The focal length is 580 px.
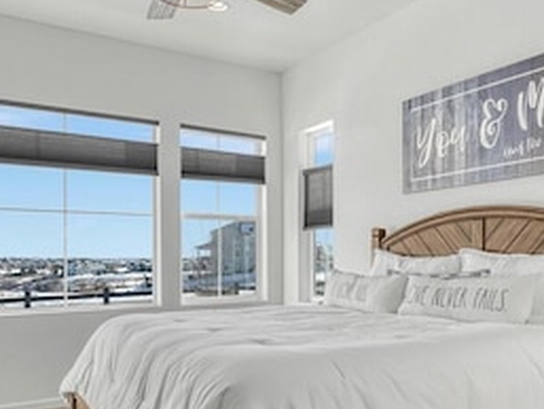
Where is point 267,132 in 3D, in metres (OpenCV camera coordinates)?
(-0.01, -0.68, 5.83)

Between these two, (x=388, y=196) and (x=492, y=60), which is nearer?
(x=492, y=60)

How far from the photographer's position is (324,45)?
525 centimetres

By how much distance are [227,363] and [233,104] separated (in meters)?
4.15

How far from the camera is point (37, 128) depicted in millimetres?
4895

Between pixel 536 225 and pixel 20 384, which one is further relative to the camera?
pixel 20 384

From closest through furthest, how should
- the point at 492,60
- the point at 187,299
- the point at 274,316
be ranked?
the point at 274,316 → the point at 492,60 → the point at 187,299

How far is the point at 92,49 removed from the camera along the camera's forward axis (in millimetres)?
5049

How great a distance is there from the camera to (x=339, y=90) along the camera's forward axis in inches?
202

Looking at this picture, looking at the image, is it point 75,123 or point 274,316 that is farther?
point 75,123

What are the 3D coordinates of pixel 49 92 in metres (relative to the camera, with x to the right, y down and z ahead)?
(-1.71, -0.86, 4.87)

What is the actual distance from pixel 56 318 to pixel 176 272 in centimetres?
104

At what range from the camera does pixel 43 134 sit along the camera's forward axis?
486 cm

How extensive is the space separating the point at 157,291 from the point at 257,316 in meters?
2.35

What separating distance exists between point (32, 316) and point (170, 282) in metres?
1.11

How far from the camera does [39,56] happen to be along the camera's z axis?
4.86 m

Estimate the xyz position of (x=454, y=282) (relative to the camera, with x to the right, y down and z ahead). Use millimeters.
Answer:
(977, 422, 3006)

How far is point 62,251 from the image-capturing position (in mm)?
4958

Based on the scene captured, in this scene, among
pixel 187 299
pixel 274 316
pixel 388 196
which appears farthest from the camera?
pixel 187 299

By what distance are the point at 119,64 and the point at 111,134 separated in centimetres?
58

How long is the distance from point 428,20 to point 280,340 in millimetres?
2897

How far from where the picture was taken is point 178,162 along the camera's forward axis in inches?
210

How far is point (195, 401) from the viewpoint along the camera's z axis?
1.75 meters
